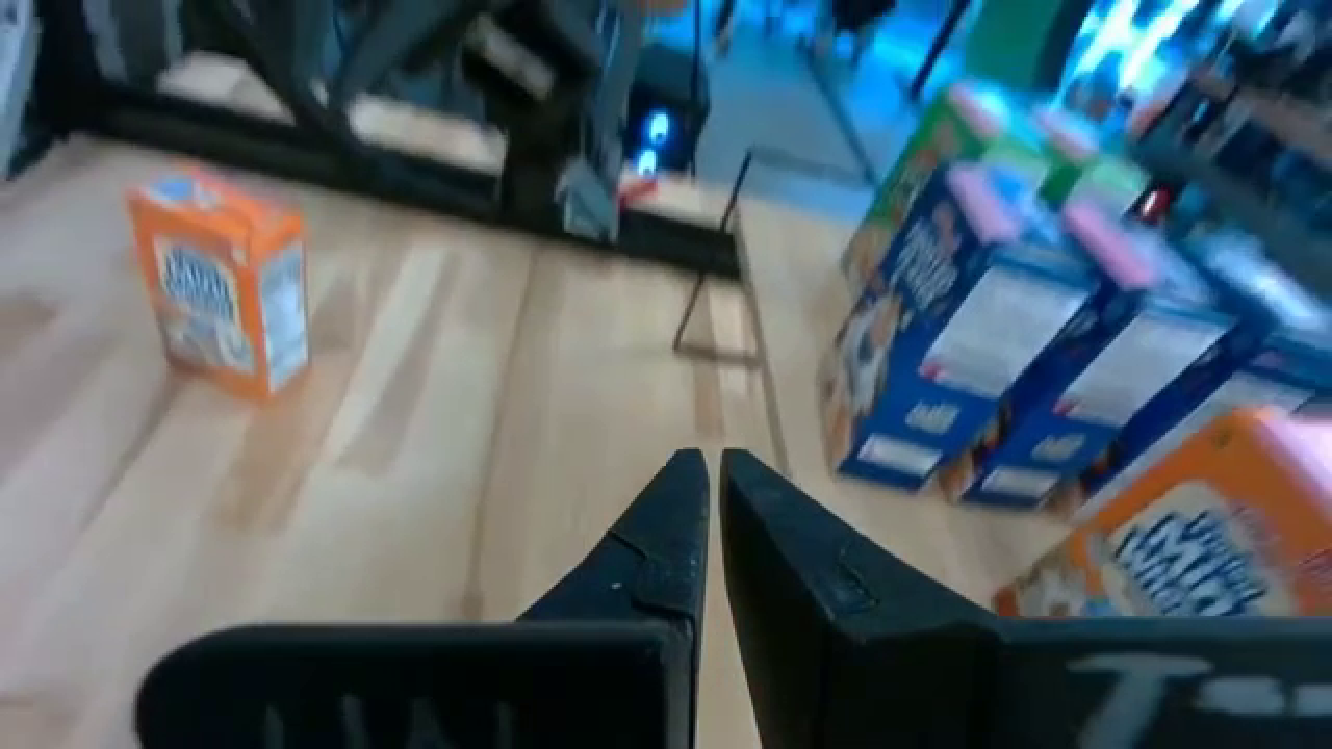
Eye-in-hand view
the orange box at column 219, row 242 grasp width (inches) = 3
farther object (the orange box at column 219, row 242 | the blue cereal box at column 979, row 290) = orange box
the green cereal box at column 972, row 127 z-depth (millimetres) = 332
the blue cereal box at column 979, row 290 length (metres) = 0.13
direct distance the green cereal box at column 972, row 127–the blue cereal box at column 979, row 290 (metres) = 0.14
